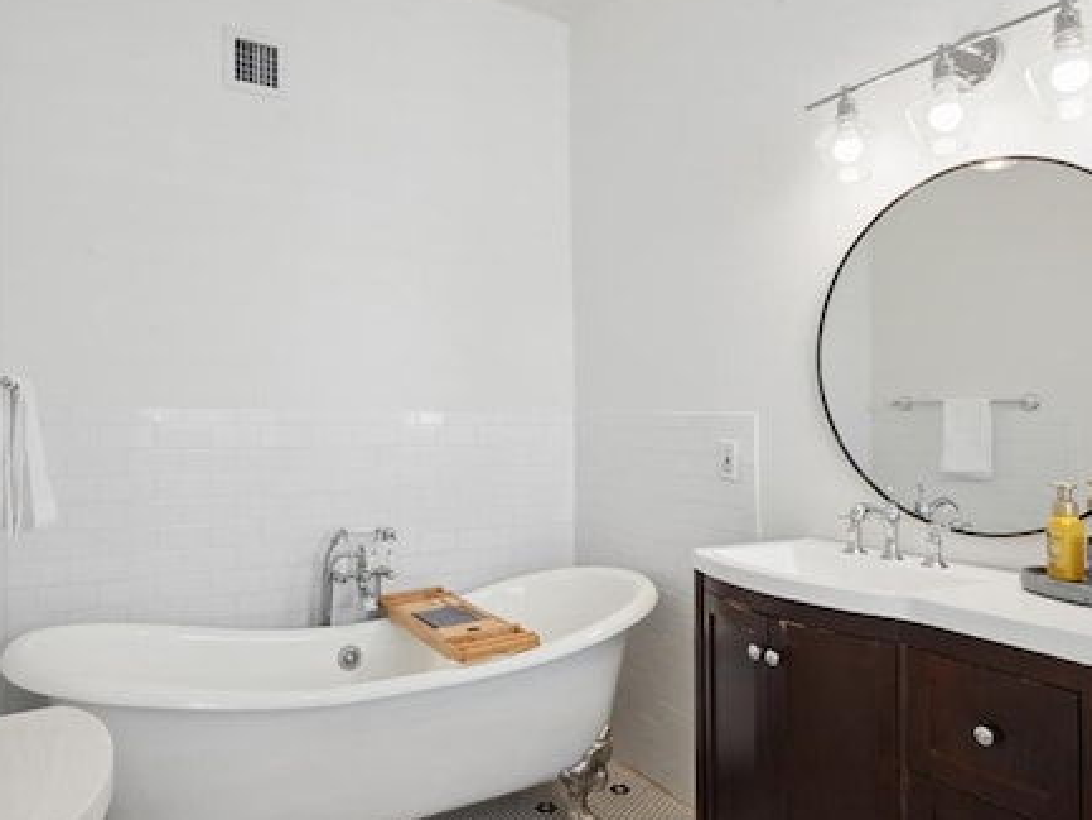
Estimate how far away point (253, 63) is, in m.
2.793
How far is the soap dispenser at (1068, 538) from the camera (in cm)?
162.2
